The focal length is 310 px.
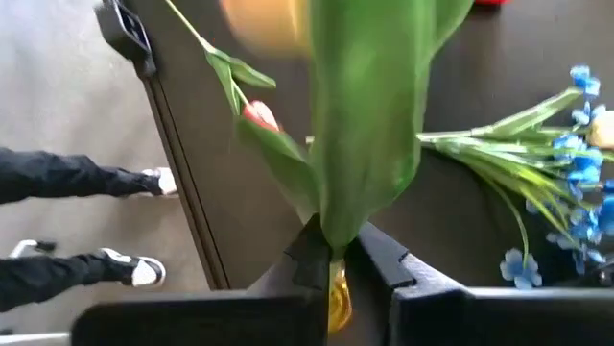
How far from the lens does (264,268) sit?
32.8cm

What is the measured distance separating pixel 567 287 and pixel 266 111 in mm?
345

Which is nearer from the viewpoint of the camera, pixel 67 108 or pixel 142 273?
pixel 142 273

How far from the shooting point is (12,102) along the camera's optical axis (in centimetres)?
132.6

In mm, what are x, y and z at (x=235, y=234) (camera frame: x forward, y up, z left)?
(336, -66, 84)

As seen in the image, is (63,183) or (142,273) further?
(142,273)

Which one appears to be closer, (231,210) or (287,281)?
(287,281)

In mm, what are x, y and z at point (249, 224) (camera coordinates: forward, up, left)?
(337, -56, 68)

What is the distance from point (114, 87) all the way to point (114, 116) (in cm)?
12.9

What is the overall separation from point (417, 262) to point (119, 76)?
155.9 cm

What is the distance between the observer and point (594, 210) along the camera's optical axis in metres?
0.28

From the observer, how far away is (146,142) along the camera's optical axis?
4.086 feet

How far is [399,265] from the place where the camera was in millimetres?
68

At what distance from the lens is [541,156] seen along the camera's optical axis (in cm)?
30.3

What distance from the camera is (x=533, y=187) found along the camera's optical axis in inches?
11.72

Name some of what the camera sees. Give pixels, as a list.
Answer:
- amber glass (338,298)

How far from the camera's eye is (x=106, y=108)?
128.6cm

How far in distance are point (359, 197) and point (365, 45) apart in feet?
0.12
